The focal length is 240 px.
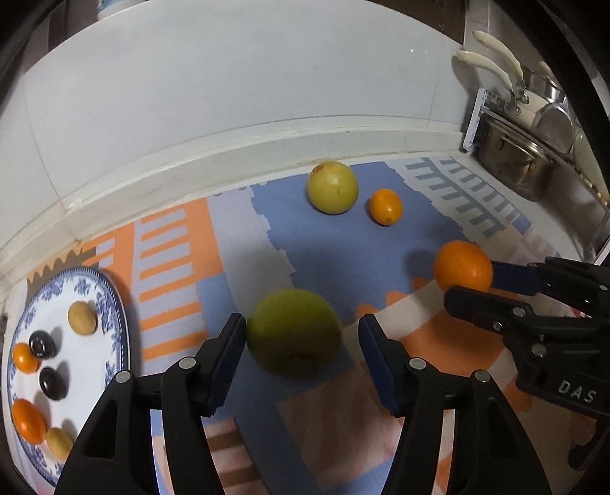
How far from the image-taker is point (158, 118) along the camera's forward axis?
17.9cm

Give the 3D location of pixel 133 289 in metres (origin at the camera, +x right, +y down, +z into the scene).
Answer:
(-0.143, 0.026, 0.159)

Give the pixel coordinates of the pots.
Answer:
(515, 168)

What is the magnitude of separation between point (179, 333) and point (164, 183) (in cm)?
17.5

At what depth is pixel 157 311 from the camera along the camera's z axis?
0.148 m

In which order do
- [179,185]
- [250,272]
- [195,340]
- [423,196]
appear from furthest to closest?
[423,196]
[179,185]
[250,272]
[195,340]

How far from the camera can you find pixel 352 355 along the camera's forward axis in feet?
0.437

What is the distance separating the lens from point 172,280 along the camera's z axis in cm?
16.7

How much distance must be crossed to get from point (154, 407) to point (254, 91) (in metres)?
0.282

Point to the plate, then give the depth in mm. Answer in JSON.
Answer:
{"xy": [114, 305], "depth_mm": 133}

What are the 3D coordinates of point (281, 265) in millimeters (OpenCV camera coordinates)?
(-16, 5, 180)

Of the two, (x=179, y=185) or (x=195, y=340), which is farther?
(x=179, y=185)

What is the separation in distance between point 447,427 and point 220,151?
31.8 cm

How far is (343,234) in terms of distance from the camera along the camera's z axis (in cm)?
20.4

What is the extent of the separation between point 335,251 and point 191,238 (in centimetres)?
12.9

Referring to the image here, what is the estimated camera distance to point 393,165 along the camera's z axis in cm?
29.4

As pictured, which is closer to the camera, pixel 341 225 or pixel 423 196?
pixel 341 225

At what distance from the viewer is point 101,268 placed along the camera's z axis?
17.0 cm

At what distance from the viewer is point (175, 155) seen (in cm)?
21.8
